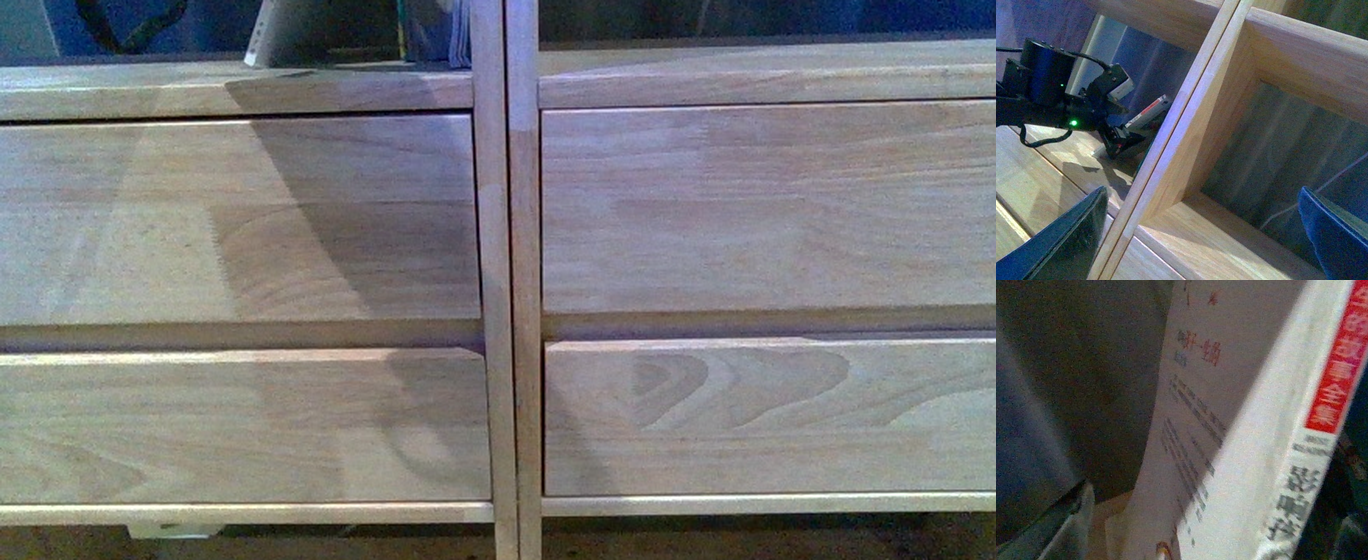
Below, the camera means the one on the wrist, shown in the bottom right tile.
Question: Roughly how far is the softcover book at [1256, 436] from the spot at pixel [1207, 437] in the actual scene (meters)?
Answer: About 0.027 meters.

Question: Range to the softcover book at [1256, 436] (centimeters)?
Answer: About 7.3 centimeters.

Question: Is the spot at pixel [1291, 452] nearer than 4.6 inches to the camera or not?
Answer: Yes.

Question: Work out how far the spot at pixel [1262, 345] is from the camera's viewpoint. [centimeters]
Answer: About 7.3 centimeters.

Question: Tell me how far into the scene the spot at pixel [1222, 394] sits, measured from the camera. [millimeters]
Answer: About 91 millimeters.

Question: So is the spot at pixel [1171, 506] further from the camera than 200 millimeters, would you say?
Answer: No.

